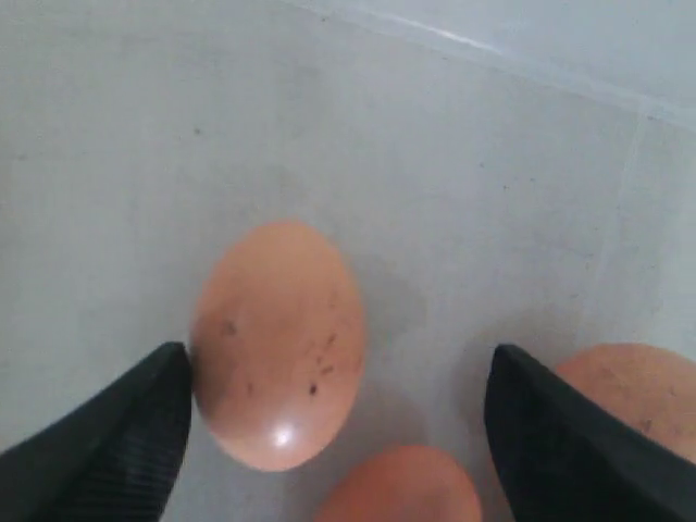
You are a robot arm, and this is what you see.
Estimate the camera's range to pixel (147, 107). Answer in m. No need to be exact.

0.16 m

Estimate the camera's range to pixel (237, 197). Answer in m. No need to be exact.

0.16 m

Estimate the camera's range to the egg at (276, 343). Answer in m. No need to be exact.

0.12 m

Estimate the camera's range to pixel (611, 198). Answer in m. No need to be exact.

0.18 m

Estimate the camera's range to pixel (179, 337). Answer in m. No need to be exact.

0.16 m

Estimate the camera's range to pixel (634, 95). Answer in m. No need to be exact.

0.18 m

